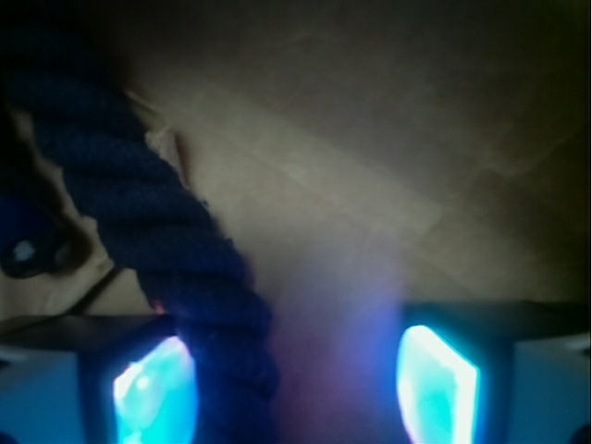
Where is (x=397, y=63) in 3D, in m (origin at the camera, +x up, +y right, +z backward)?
(0.027, 0.019, -0.049)

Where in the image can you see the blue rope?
[156, 231]

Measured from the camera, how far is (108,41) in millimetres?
63

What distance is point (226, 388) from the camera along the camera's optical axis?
0.193ft

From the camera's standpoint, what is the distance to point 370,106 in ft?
0.18

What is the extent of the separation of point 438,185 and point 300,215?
0.03 metres

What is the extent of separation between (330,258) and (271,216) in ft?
0.05

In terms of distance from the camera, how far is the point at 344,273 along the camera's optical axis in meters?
0.06

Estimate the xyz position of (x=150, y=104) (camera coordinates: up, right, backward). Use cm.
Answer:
(2.6, -2.8, -6.4)

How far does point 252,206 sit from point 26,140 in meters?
0.05

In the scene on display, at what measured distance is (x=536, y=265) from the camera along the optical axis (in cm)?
5.6

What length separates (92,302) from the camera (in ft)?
0.21

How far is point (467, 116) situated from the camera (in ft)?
0.16

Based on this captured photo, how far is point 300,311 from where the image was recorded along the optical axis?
0.06m

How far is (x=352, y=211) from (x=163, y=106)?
0.05 m
